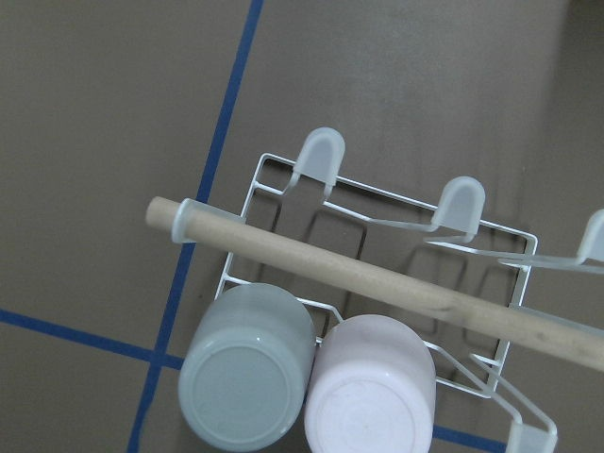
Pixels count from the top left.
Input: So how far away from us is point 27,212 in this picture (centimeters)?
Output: 36.1
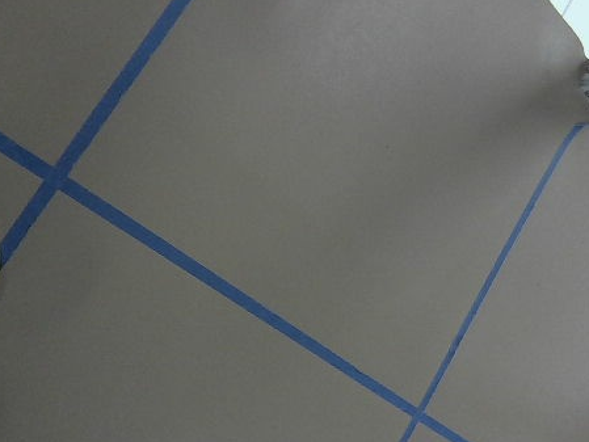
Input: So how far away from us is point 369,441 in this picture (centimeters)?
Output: 55.4
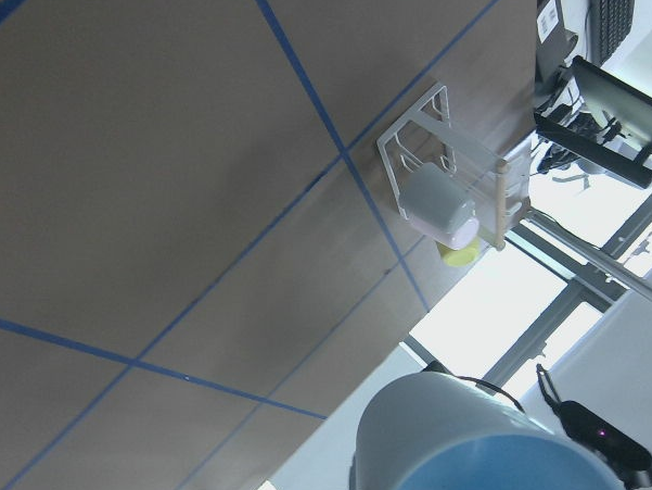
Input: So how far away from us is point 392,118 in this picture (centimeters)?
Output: 72.2
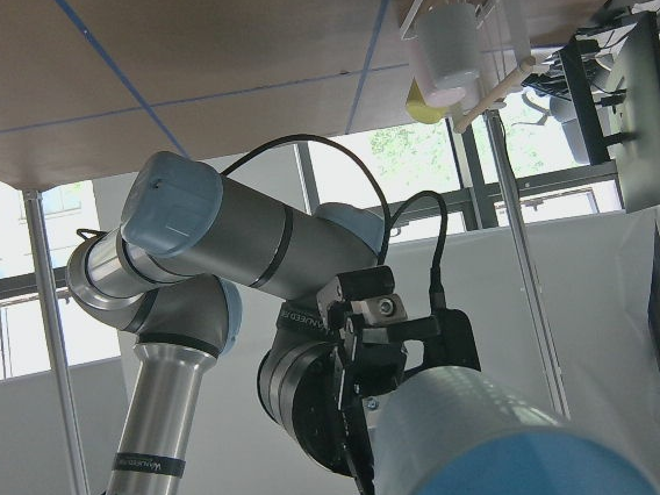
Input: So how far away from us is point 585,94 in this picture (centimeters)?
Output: 114.2
